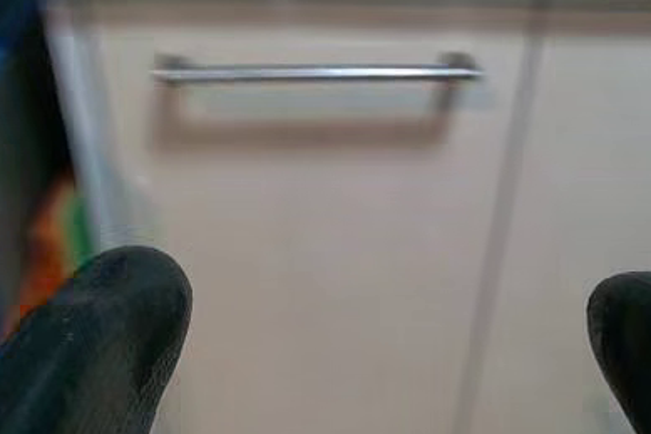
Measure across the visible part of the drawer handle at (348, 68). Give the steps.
Actual span ≈ 20.9 cm
Endpoints: (153, 70), (479, 68)
Span in pixels = √((479 - 153)² + (70 - 68)²) = 326 px
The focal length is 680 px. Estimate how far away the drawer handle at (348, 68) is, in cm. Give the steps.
Distance from the camera = focal length × actual span / span in pixels = 680 × 20.9 / 326 = 43.6 cm
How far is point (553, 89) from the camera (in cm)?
47.0
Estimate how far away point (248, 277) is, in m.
0.529
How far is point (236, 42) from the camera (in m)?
0.421
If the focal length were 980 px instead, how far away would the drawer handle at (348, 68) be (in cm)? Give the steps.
Distance from the camera = focal length × actual span / span in pixels = 980 × 20.9 / 326 = 62.8 cm
